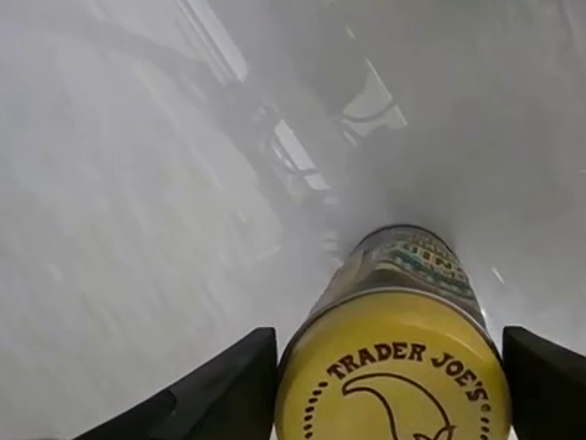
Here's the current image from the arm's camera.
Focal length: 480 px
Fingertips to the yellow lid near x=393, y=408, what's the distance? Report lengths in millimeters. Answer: I estimate 18 millimeters.
